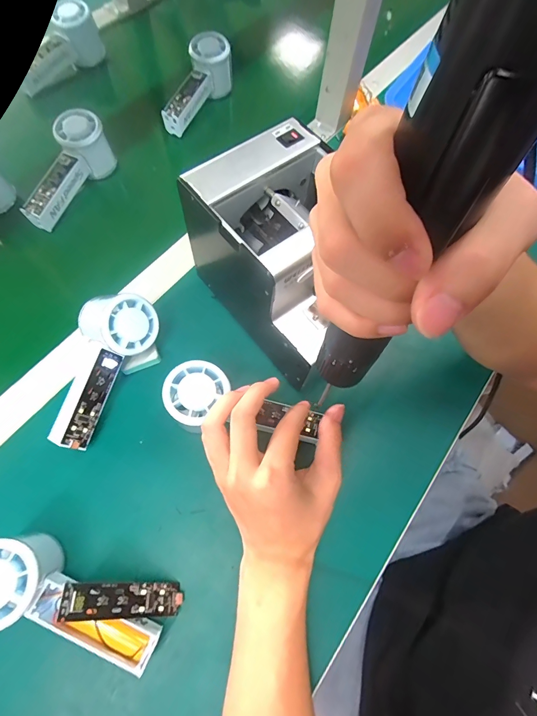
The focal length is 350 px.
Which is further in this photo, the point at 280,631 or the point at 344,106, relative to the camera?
the point at 344,106

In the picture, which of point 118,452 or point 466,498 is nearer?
point 118,452

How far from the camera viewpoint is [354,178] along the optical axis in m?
0.11

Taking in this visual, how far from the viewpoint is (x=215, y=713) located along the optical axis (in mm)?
273

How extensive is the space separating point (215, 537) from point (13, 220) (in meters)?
0.49

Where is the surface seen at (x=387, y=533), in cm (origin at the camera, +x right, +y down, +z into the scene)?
(11.4, 16.9, 34.0)

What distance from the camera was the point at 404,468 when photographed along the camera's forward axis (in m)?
0.35

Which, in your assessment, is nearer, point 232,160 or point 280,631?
point 280,631

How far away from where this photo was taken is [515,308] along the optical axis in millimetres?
257

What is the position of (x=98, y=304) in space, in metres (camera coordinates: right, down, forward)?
(-0.164, -0.052, 0.341)

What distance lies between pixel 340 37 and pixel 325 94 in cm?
6.7

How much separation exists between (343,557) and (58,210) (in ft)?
1.66

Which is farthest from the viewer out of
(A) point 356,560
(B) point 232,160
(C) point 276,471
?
(A) point 356,560

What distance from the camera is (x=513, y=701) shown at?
0.831ft

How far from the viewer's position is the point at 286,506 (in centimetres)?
24.2

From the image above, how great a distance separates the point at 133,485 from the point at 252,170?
0.30 m

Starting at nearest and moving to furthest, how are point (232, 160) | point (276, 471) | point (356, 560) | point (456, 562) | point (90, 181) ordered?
point (276, 471), point (232, 160), point (356, 560), point (456, 562), point (90, 181)

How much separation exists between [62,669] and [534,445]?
1.17 metres

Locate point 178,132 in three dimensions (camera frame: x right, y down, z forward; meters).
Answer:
(-0.130, -0.327, 0.512)

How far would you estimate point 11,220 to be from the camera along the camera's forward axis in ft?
1.57

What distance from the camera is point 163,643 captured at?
0.29 meters

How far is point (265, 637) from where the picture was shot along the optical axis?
251 mm

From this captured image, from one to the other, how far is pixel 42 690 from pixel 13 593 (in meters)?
0.10
